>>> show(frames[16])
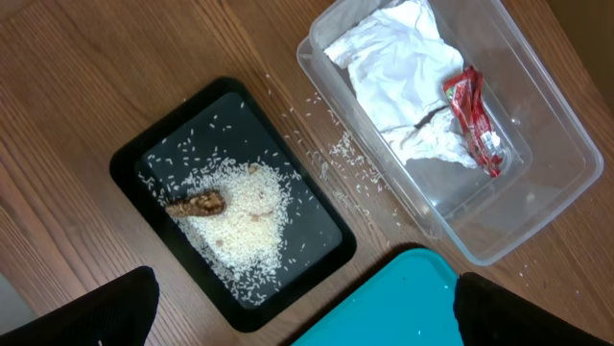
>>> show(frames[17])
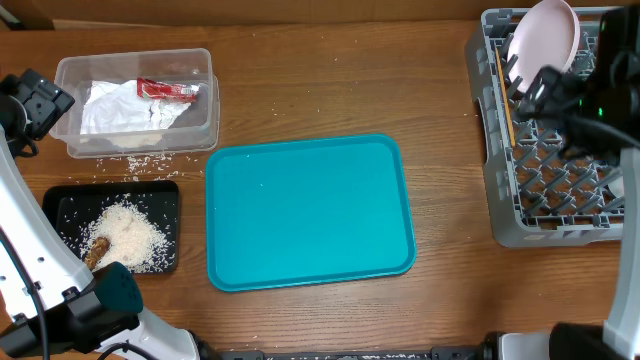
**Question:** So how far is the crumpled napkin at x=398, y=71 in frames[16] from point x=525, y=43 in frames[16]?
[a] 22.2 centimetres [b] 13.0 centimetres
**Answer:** b

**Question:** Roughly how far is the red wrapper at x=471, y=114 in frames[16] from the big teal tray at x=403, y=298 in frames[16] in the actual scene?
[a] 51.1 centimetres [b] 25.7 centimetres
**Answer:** b

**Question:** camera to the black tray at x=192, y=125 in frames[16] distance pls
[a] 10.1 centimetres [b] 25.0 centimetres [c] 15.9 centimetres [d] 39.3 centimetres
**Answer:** d

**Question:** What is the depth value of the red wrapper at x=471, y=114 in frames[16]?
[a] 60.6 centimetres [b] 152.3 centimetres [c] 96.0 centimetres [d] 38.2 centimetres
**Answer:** d

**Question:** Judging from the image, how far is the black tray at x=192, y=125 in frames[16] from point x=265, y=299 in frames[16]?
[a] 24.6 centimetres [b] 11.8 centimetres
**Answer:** a

